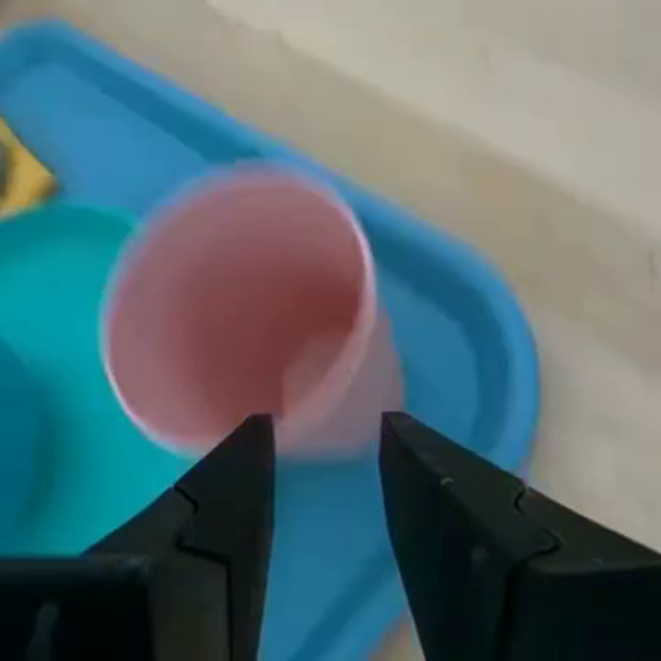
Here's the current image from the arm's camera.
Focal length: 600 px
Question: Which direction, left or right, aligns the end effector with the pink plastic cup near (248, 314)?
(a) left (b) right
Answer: a

